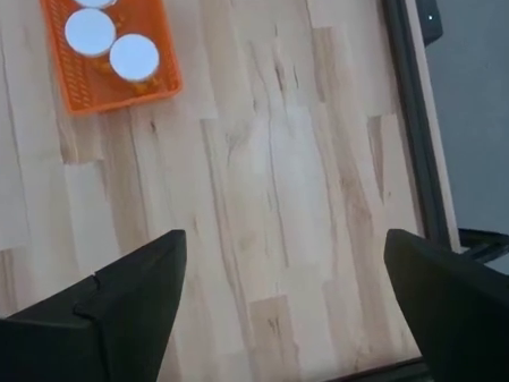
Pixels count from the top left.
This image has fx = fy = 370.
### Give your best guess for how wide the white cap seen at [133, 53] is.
approx. 1.8 in

